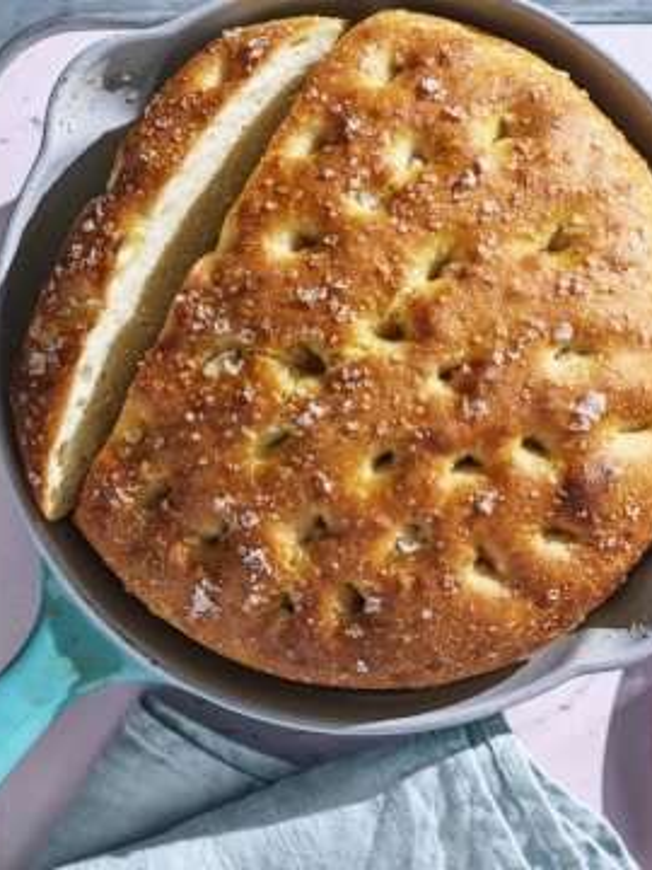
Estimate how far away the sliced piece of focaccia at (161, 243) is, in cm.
55.3
